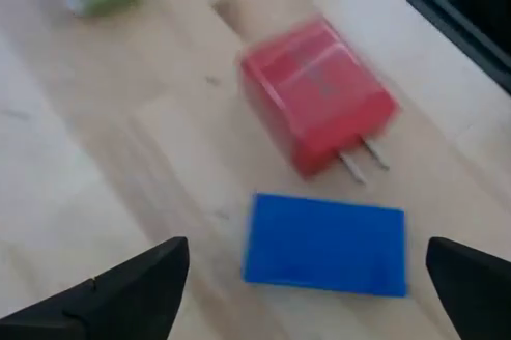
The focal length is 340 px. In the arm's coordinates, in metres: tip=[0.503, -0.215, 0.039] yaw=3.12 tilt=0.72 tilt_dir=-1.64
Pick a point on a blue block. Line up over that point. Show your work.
Blue block: at (325, 244)
Where the gripper would land: (304, 253)
Error right in the image ≈ 0.008 m
Error up in the image ≈ 0.003 m
Image right, in the arm's axes = (cos(yaw), sin(yaw)) = (cos(3.12), sin(3.12)) = (-1.000, 0.022)
Image up, in the arm's axes = (-sin(yaw), cos(yaw)) = (-0.022, -1.000)
Move = error right * image right + error up * image up = 0.008 * (-1.000, 0.022) + 0.003 * (-0.022, -1.000) = (-0.008, -0.003) m
Goal = tip + move = (0.503, -0.215) + (-0.008, -0.003) = (0.495, -0.218) m
Length of the move = sqrt((-0.008)^2 + (-0.003)^2) = 0.009 m
Lined up to begin with (within 0.02 m)? 0.009 < 0.02, so yes
